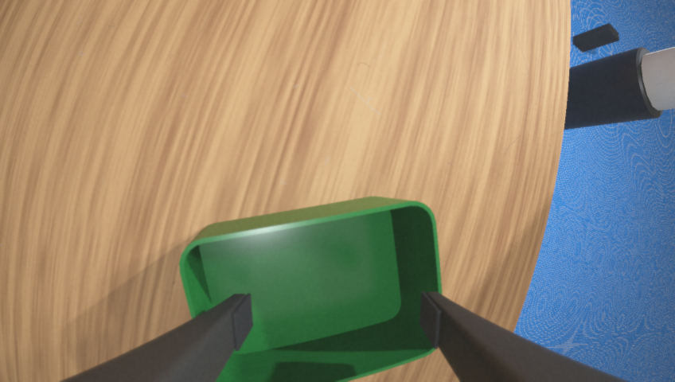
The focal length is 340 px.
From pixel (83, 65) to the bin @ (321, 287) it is 7.8 in.
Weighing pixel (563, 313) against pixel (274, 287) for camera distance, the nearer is pixel (274, 287).
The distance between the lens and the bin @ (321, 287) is 7.7 in.
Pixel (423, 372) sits 8.7 in from the camera.
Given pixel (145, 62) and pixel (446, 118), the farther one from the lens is pixel (446, 118).
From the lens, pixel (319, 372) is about 6.2 in away.
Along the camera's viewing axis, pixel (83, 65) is 6.2 in out.
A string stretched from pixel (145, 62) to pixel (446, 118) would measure 7.6 in.
